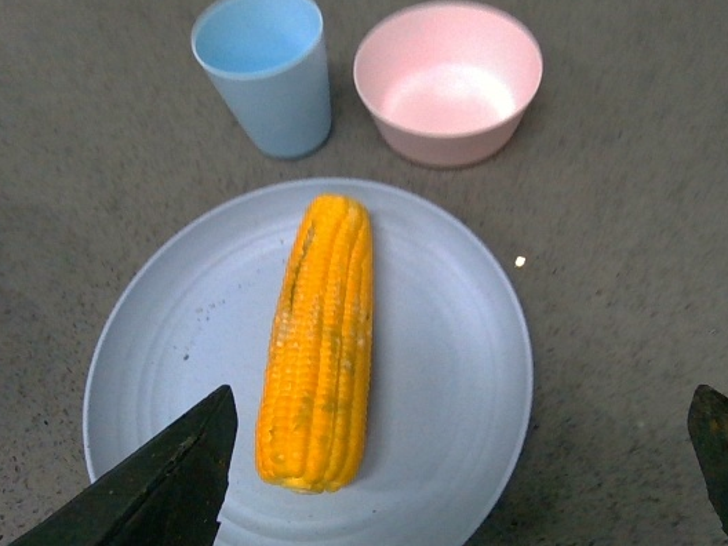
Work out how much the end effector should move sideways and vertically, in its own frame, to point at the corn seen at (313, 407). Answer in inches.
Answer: left: 1.9 in / down: 3.9 in
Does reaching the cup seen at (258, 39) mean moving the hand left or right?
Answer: left
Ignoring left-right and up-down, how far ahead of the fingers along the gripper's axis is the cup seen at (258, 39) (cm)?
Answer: about 30.1 cm
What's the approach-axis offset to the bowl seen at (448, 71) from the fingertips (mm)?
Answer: about 343 mm
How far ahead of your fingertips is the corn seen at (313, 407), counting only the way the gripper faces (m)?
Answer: about 0.102 m
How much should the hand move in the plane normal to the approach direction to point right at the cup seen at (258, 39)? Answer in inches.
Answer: left: 4.1 in / up: 1.0 in
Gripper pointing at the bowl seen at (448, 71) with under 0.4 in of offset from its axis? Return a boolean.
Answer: false
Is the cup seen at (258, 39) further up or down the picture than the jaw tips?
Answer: up
